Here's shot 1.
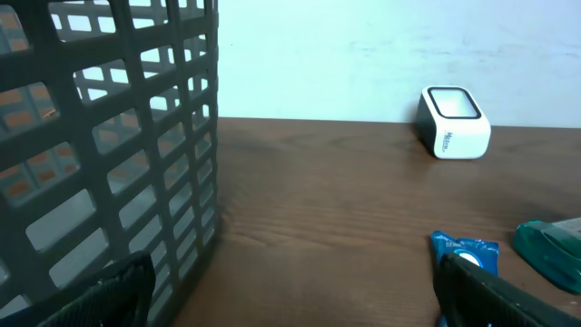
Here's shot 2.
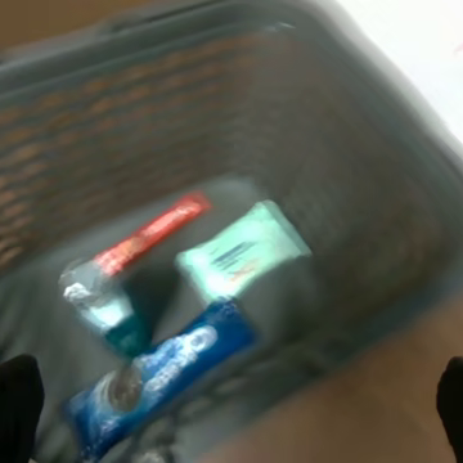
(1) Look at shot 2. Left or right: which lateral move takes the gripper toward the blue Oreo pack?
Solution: left
